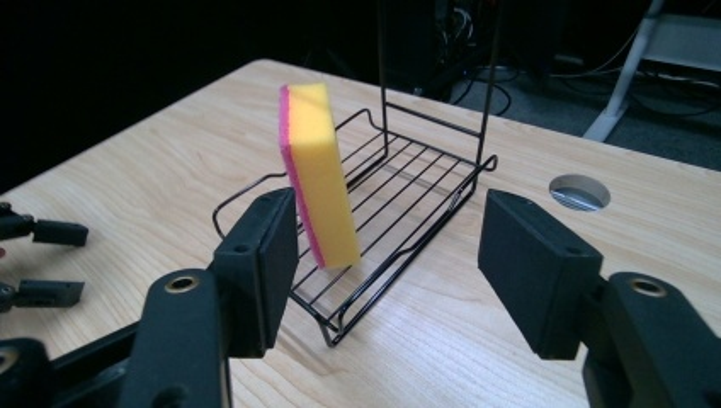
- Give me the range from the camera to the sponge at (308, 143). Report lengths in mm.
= 189
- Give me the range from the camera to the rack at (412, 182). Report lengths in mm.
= 371
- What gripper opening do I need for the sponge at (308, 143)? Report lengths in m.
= 0.027
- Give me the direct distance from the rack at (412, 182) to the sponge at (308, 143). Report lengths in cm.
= 19.9
